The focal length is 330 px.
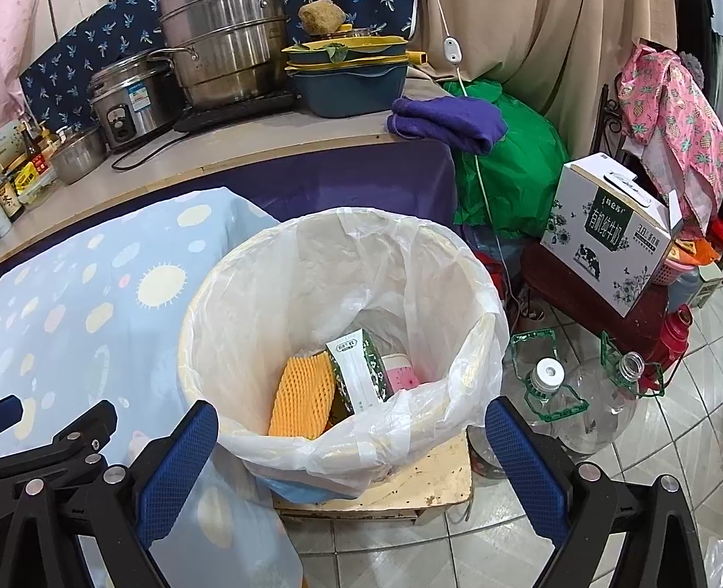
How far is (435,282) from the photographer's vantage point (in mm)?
312

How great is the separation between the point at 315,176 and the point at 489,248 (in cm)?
44.3

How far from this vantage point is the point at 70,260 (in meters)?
0.387

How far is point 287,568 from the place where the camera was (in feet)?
0.763

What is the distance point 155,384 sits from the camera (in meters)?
0.242

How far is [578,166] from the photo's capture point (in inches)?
21.21

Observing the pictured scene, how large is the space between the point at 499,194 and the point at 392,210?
0.234m

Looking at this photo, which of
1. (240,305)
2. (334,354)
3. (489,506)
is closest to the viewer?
(240,305)

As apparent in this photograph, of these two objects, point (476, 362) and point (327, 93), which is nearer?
point (476, 362)

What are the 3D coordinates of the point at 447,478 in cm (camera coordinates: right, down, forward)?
(11.3, 23.8, 37.5)

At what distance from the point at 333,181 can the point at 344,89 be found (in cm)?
18.5

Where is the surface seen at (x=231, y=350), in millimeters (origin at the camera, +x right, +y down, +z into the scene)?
(-123, 52, 295)

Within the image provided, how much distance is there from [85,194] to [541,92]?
4.158 ft

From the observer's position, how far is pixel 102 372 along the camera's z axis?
0.248 metres

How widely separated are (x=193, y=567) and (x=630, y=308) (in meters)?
0.779

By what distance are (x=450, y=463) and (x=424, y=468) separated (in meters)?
0.036

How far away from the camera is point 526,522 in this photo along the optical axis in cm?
67.1

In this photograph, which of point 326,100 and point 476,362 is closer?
point 476,362

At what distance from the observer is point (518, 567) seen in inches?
23.08

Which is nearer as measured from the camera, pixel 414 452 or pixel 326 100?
pixel 414 452

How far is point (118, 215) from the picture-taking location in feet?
1.560

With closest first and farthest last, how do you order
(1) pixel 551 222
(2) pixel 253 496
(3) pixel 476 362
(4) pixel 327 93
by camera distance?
(3) pixel 476 362 → (2) pixel 253 496 → (4) pixel 327 93 → (1) pixel 551 222

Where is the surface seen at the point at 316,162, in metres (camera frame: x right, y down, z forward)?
(-0.082, -0.246, 0.583)
